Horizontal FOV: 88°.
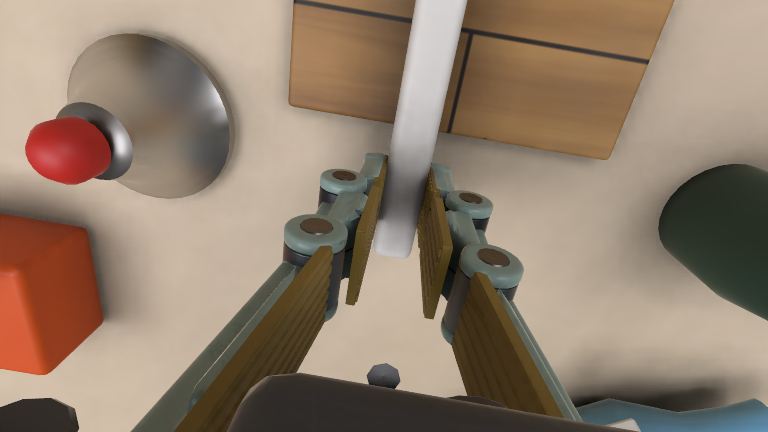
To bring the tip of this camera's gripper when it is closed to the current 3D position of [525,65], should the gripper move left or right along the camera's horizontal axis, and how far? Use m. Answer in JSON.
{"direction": "right", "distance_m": 0.066}

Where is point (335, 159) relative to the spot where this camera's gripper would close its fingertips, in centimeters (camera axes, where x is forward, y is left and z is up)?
(5.1, 4.0, 2.9)

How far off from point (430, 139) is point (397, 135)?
1.6 cm

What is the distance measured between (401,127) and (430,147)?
1.7cm

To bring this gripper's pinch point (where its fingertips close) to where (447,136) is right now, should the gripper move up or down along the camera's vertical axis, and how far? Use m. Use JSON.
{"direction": "up", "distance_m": 0.041}

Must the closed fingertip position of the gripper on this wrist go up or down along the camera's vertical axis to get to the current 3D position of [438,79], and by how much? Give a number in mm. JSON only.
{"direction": "up", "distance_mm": 55}

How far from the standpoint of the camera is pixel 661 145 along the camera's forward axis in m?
0.238

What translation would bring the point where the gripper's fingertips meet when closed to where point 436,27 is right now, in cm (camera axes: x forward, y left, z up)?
(-3.0, -1.4, 7.5)

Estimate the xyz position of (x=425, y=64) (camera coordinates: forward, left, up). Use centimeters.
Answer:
(18.1, -1.9, 6.8)

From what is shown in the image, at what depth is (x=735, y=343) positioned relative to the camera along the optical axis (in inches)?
11.59

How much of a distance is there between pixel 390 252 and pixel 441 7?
4.83 inches

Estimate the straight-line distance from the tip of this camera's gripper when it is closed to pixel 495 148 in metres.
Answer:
0.079

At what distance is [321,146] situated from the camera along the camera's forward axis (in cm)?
25.3

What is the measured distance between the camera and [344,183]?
0.170m

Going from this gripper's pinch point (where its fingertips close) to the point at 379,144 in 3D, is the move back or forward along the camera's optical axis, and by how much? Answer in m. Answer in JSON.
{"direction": "forward", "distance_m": 0.045}

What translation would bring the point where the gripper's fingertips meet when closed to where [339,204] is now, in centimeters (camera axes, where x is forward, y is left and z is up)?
(-4.8, 2.7, -0.3)

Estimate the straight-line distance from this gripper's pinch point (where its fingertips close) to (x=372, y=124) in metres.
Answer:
0.065

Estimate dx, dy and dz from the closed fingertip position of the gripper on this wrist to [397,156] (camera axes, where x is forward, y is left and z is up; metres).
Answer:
(-0.005, 0.003, 0.023)

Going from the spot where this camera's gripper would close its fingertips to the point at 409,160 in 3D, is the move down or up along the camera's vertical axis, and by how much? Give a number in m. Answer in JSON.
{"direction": "up", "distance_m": 0.021}

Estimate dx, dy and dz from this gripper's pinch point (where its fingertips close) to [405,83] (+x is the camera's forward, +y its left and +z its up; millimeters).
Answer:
(-19, -1, 54)
